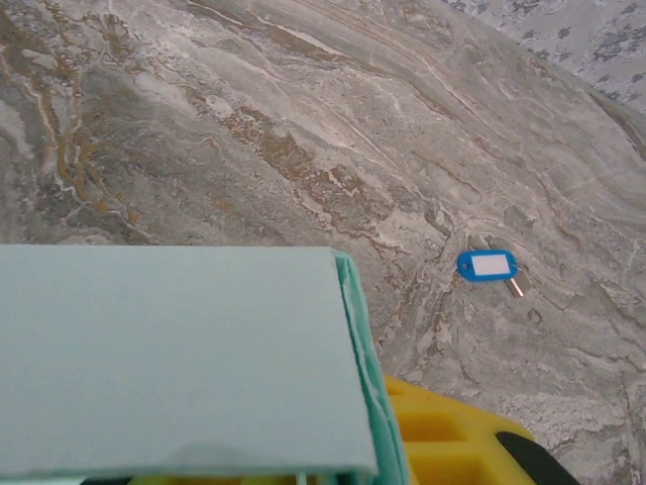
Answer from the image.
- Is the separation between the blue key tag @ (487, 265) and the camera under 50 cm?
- yes
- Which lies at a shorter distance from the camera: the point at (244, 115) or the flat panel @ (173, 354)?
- Closer: the flat panel @ (173, 354)
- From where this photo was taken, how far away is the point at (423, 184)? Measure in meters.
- It's about 0.289 m away.
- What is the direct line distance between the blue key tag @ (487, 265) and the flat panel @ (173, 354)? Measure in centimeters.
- Best guess: 26.2 cm.
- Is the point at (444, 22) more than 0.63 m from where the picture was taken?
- no
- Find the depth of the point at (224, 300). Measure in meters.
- That's 0.070 m.
